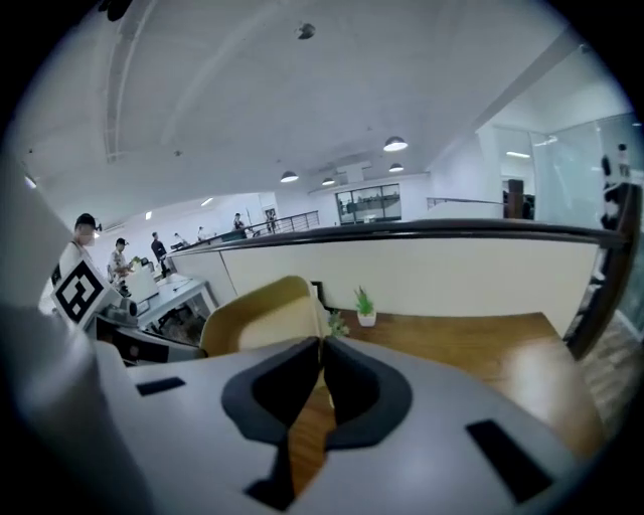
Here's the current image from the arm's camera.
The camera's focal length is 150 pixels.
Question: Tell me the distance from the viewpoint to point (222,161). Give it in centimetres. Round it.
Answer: 306 centimetres

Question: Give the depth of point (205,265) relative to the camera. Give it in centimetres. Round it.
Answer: 104 centimetres

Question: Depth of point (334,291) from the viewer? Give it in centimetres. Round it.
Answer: 55 centimetres

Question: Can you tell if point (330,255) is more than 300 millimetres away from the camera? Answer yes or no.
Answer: yes

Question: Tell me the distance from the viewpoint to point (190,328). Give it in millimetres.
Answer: 1657 millimetres

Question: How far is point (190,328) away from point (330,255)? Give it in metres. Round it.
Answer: 2.42 metres

